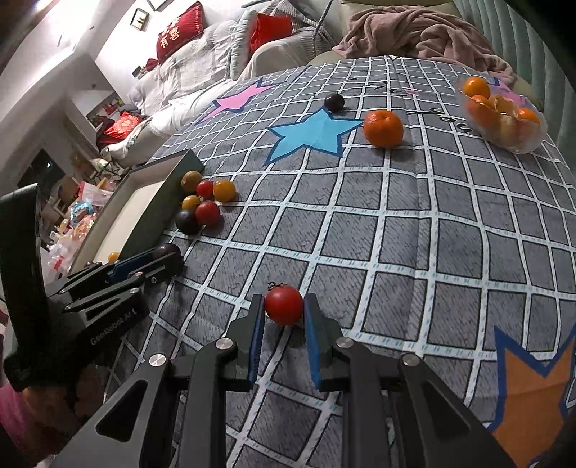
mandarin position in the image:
(383, 123)
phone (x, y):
phone not visible
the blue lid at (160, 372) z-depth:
not in the image
